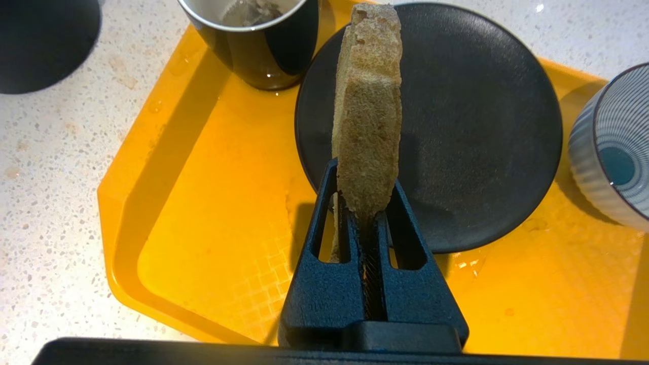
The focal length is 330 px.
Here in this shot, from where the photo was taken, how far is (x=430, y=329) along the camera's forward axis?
0.067 meters

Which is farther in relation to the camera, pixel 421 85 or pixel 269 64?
pixel 421 85

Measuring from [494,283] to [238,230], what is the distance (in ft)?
0.650

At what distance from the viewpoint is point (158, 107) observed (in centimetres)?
24.4

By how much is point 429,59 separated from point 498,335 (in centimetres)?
21.7

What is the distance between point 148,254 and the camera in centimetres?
24.9

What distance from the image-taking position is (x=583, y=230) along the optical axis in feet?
0.813

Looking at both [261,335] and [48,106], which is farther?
[48,106]

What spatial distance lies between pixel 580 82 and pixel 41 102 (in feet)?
1.474

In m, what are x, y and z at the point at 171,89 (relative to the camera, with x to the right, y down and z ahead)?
(-0.120, -0.072, 0.247)

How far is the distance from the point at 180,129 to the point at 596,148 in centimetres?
28.7

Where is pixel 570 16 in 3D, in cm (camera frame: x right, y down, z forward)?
(21.4, -14.8, 28.3)

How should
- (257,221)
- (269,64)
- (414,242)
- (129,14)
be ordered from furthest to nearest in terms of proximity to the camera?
(129,14)
(257,221)
(269,64)
(414,242)

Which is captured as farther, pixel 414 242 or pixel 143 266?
pixel 143 266

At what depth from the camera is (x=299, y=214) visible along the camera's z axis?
0.254 metres

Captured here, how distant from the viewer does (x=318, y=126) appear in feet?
0.824

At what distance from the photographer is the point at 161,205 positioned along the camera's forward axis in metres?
0.255

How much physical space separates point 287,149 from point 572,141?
0.206 m

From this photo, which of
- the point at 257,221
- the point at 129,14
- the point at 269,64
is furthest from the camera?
the point at 129,14

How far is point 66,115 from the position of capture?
274mm

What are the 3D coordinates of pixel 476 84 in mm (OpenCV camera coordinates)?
(118, -79, 256)

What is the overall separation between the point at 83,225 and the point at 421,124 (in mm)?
279

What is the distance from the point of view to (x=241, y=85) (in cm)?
27.5
